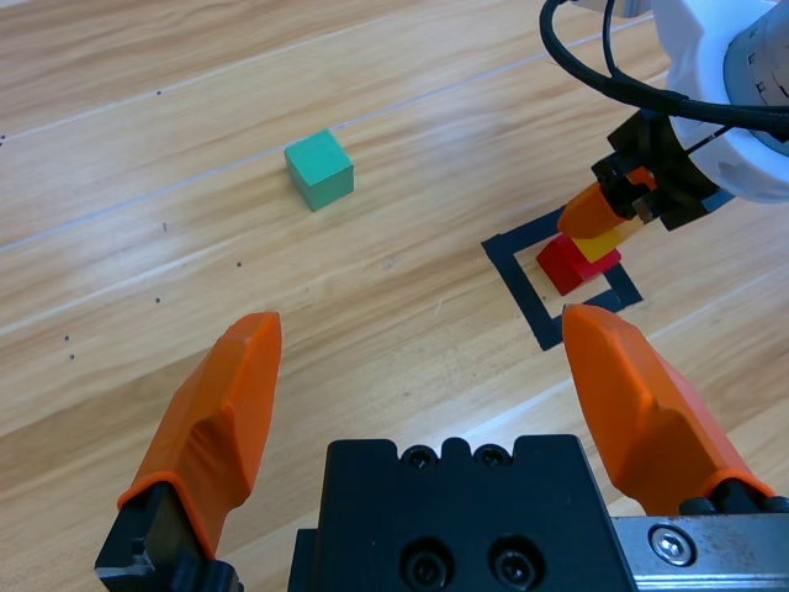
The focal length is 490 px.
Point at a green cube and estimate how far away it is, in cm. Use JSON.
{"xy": [318, 163], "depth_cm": 37.7}
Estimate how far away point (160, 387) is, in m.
0.354
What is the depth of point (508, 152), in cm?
44.0
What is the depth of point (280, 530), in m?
0.330
